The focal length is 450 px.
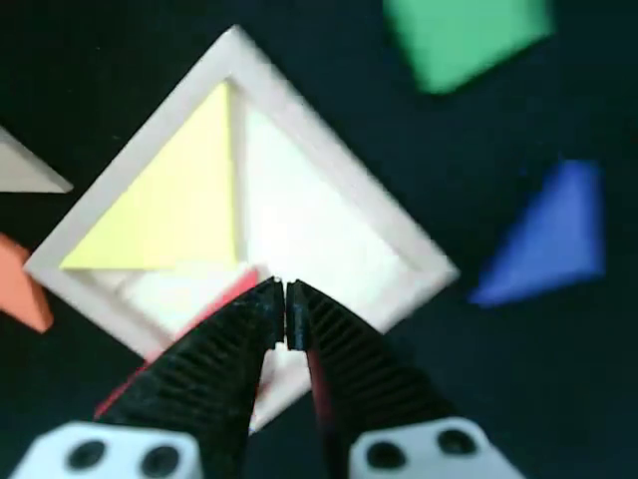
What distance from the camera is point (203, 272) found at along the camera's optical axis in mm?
192

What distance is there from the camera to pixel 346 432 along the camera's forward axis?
0.260 feet

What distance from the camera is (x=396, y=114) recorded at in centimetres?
16.9

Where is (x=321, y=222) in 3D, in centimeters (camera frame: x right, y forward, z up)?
(0.3, 18.4, 0.4)

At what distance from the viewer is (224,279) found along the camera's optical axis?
193mm

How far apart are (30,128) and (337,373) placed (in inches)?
5.85

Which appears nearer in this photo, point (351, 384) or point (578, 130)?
point (351, 384)

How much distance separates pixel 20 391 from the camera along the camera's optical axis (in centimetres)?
21.3

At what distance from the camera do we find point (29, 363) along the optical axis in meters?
0.208

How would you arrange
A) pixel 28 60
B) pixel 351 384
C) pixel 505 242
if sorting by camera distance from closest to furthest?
pixel 351 384 → pixel 28 60 → pixel 505 242

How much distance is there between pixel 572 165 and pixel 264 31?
12.7cm

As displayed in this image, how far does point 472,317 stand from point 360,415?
0.136m

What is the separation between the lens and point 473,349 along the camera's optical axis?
210 mm

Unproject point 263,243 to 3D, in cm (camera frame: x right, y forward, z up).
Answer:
(-2.1, 18.7, -0.5)

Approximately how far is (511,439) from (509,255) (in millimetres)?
110

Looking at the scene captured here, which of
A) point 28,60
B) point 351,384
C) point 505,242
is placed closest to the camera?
point 351,384

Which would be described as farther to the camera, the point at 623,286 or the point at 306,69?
the point at 623,286

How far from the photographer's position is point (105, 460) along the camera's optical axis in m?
0.071

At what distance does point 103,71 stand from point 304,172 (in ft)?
0.262

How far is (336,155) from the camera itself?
17.3cm

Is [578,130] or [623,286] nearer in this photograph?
[578,130]

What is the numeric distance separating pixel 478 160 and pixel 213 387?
0.134 metres

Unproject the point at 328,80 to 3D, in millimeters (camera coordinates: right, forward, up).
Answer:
(5, 164, 55)
